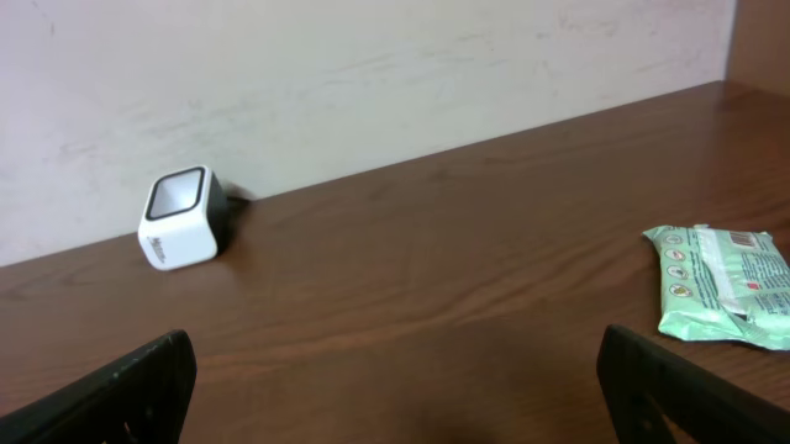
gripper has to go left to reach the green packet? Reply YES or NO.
NO.

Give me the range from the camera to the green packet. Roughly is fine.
The depth is 27 cm.

